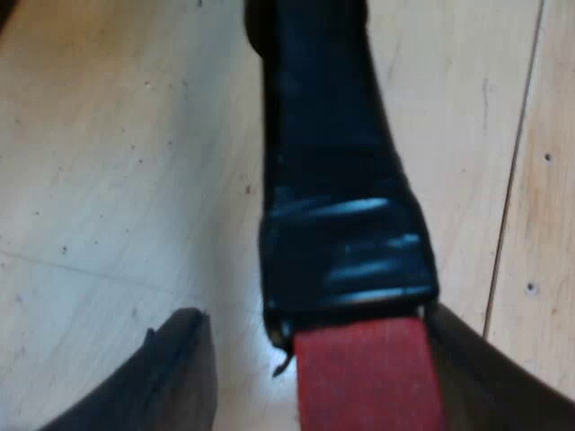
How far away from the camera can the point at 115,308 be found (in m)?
0.222

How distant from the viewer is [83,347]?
0.708ft

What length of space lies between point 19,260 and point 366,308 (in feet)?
0.587

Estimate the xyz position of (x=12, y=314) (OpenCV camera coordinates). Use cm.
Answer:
(-11.1, 3.4, 21.6)

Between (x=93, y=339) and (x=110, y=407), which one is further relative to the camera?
(x=93, y=339)

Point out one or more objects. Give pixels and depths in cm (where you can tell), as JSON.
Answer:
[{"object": "handle", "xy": [332, 180]}, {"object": "table", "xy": [108, 135], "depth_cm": 24.7}]

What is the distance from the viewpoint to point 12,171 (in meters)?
0.235

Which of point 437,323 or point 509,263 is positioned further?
point 509,263

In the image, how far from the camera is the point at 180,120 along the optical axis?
0.254 meters

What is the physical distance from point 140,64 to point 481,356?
22.3 cm

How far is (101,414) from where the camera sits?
0.078 meters

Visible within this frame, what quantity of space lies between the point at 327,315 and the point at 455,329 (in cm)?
2.5

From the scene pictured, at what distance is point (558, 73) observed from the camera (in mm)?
293

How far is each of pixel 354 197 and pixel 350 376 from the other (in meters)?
0.032

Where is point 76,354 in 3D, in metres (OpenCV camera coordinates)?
(-0.085, 0.049, 0.215)

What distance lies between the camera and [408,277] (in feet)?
0.315

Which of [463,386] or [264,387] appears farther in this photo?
[264,387]

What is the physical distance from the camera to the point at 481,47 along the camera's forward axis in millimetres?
292
